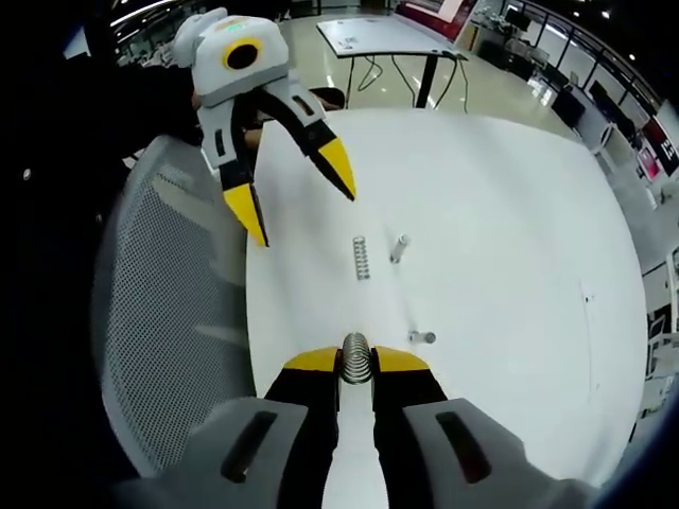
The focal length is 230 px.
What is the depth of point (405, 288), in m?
0.266
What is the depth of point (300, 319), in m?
0.253
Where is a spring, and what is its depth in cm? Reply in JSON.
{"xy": [359, 241], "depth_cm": 28.9}
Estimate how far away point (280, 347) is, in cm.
24.1
